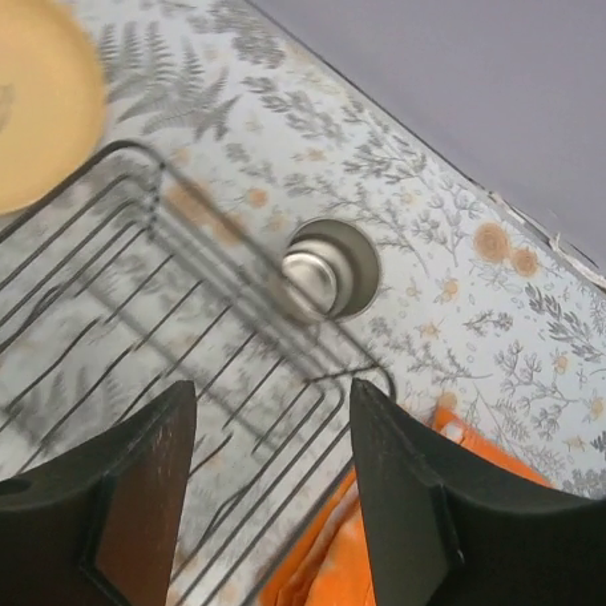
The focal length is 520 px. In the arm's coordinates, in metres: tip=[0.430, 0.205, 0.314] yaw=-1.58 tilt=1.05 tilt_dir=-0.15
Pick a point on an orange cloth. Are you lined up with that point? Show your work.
Orange cloth: pixel (319, 594)
Where the gripper would land if lowered vertically: (191, 403)
Offset right in the image ≈ 0.087 m
Offset up in the image ≈ -0.133 m
Image right, in the arm's axes = (cos(yaw), sin(yaw)) = (cos(-1.58), sin(-1.58)) = (-0.009, -1.000)
Image up, in the arm's axes = (-sin(yaw), cos(yaw)) = (1.000, -0.009)
Move = offset right * image right + offset up * image up = 0.087 * (-0.009, -1.000) + (-0.133) * (1.000, -0.009) = (-0.134, -0.086) m
Goal = tip + move = (0.430, 0.205) + (-0.134, -0.086) = (0.296, 0.119) m
Length of the move = sqrt((-0.134)^2 + (-0.086)^2) = 0.159 m
Lined up (within 0.02 m)? 0.159 >= 0.02, so no
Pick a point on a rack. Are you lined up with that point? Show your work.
Rack: pixel (121, 289)
Where the gripper would land if lowered vertically: (191, 403)
Offset right in the image ≈ -0.060 m
Offset up in the image ≈ 0.091 m
Image right, in the arm's axes = (cos(yaw), sin(yaw)) = (cos(-1.58), sin(-1.58)) = (-0.009, -1.000)
Image up, in the arm's axes = (-sin(yaw), cos(yaw)) = (1.000, -0.009)
Move = offset right * image right + offset up * image up = -0.060 * (-0.009, -1.000) + 0.091 * (1.000, -0.009) = (0.092, 0.059) m
Goal = tip + move = (0.430, 0.205) + (0.092, 0.059) = (0.522, 0.264) m
Length of the move = sqrt(0.092^2 + 0.059^2) = 0.109 m
Lined up (within 0.02 m)? 0.109 >= 0.02, so no
